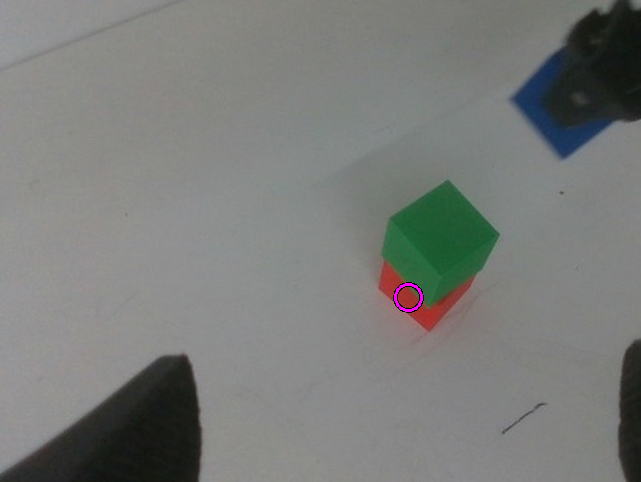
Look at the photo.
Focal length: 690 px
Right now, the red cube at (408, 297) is 0.36m from the gripper tips.
